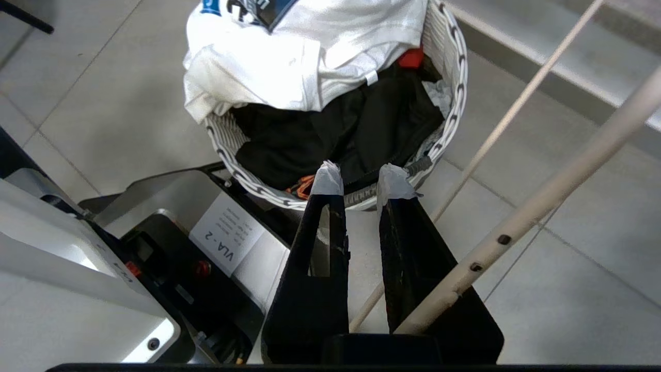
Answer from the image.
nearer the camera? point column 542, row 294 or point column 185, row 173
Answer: point column 185, row 173
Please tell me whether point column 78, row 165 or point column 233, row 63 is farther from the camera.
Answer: point column 78, row 165
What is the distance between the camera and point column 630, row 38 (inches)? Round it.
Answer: about 18in
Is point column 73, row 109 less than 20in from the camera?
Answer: no
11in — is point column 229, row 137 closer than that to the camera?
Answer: no
